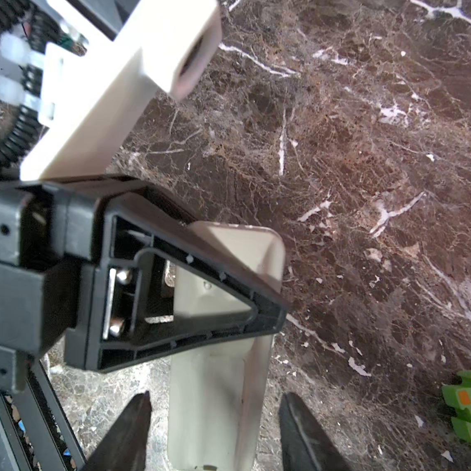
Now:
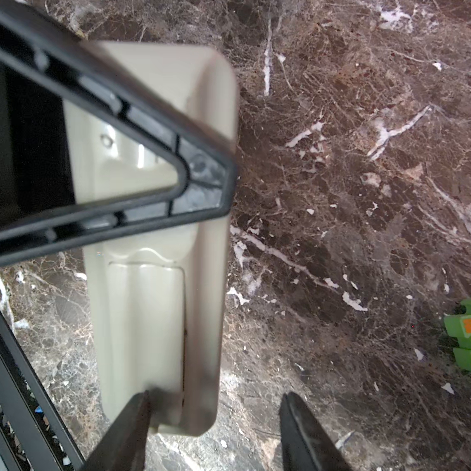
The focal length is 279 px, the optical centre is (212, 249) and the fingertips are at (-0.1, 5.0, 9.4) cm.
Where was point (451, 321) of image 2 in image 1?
[448, 391]
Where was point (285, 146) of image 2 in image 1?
[297, 220]
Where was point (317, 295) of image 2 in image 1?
[326, 358]
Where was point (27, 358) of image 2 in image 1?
[59, 402]
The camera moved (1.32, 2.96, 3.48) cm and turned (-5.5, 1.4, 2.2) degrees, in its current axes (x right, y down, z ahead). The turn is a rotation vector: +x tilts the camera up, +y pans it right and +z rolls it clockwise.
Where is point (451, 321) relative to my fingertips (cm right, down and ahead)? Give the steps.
Match in image 1: (448, 391)
Lens distortion: small, but non-square pixels can throw off triangulation
Depth ≈ 20.8 cm
Right of the camera ≈ 17.9 cm
Down from the camera ≈ 5.0 cm
Offset = (right, down, depth) - fingertips = (17.9, 5.0, 20.8) - (-0.1, 5.0, 9.4) = (18.0, 0.0, 11.4) cm
Between the fingers? no
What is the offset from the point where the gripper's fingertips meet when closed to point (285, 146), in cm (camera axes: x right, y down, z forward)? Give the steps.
Match in image 1: (297, 220)
Lens distortion: small, but non-square pixels can throw off triangulation
Depth ≈ 26.0 cm
Right of the camera ≈ 6.8 cm
Down from the camera ≈ -9.0 cm
Offset = (right, down, depth) - fingertips = (6.8, -9.0, 26.0) - (-0.1, 5.0, 9.4) = (6.9, -14.0, 16.6) cm
Between the fingers? no
